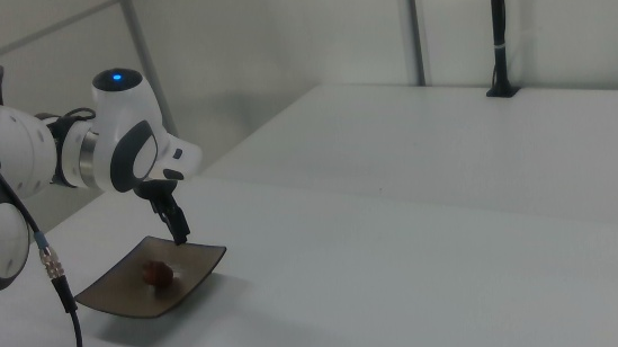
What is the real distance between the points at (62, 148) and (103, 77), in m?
0.122
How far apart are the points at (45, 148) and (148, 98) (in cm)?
27.9
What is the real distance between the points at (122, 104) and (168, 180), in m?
0.195
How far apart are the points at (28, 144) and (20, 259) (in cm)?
16.4
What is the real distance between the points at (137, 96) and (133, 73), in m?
0.042
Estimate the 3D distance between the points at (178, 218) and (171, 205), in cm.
2.8
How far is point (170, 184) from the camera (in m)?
1.154
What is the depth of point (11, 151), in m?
0.704
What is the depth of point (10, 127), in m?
0.713
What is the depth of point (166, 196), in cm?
116.1
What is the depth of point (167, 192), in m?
1.157
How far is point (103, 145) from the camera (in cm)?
95.8
